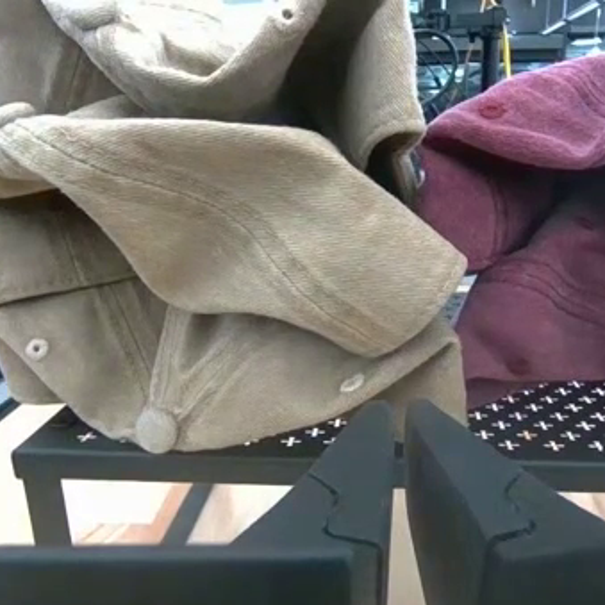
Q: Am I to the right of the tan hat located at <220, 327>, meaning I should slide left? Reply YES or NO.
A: YES
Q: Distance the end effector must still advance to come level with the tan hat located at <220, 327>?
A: 4.5 inches
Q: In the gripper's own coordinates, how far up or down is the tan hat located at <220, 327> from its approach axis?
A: 1.0 inches down
